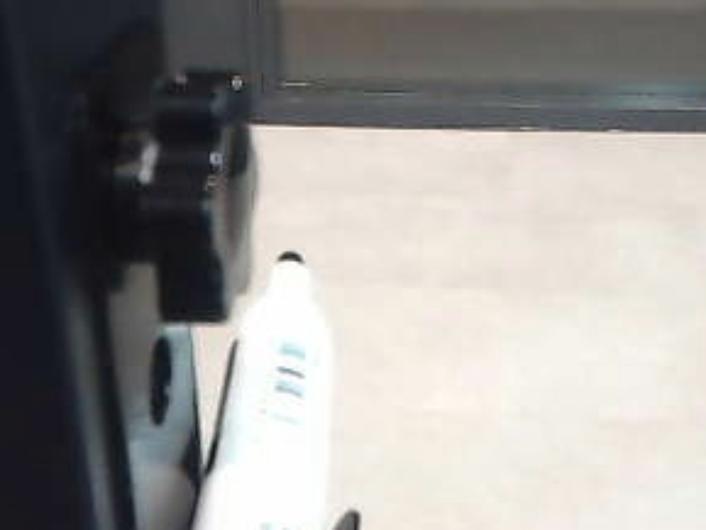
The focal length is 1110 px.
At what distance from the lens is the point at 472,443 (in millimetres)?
1423

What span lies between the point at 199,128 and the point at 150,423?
32 mm

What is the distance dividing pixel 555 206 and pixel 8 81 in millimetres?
1902

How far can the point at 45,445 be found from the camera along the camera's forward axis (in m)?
0.092

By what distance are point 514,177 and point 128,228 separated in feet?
6.457

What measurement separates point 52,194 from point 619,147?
212.2 centimetres

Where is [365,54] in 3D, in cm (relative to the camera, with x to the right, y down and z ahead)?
(2.4, -40.3, 210.9)

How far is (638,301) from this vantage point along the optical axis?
169.2 centimetres

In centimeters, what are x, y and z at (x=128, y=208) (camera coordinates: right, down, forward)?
(-1.8, -0.4, 8.8)

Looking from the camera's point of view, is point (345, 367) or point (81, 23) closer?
point (81, 23)

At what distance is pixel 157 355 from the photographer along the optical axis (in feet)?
0.347

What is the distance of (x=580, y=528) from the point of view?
1.297 m

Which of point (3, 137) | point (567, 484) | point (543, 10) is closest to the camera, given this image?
point (3, 137)

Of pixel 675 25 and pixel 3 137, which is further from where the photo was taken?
pixel 675 25

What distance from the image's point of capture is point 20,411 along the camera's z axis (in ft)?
0.295

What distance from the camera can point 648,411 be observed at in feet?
4.839

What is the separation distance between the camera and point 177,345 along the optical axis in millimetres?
114

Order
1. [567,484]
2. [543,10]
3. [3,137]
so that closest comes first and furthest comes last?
1. [3,137]
2. [567,484]
3. [543,10]

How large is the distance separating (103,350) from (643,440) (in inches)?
55.38

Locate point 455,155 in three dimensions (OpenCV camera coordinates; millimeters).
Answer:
(195, -209, 2106)

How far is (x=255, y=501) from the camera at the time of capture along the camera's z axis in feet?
0.409

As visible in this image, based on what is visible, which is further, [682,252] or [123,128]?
[682,252]

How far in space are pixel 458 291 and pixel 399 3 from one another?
24.80 inches
